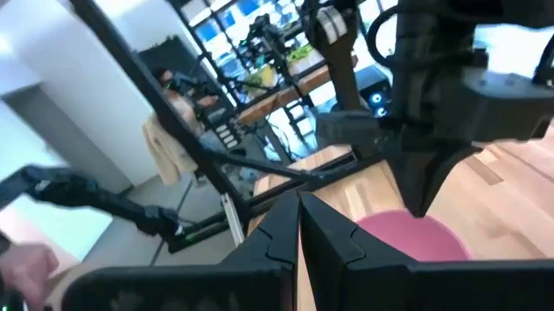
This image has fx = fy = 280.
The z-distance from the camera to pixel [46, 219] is 341 cm.
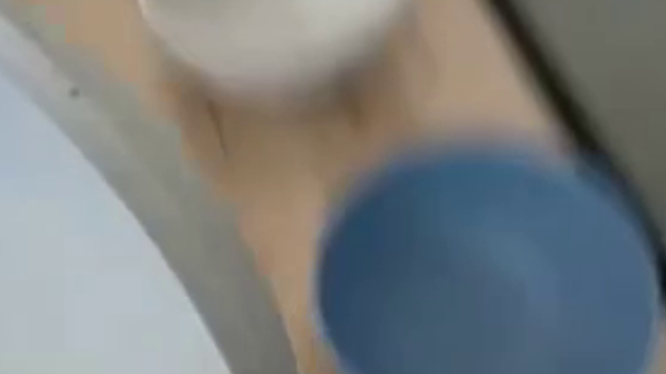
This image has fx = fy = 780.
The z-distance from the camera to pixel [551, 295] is 40 cm.
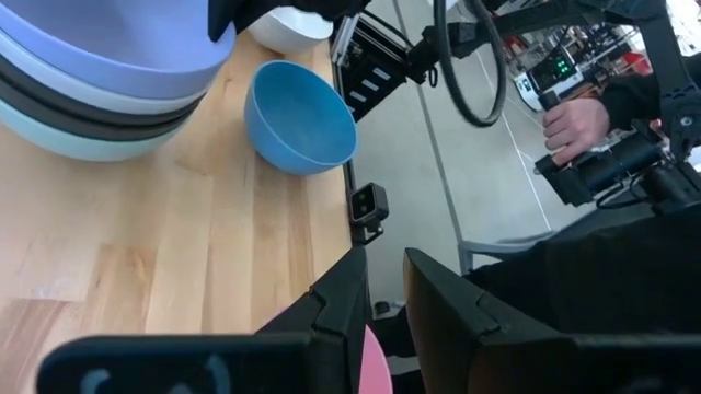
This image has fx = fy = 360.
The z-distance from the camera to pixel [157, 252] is 31 cm.
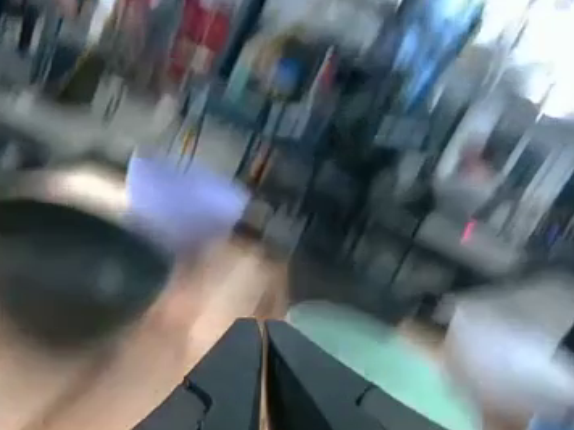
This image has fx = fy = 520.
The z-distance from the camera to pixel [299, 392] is 7 cm.
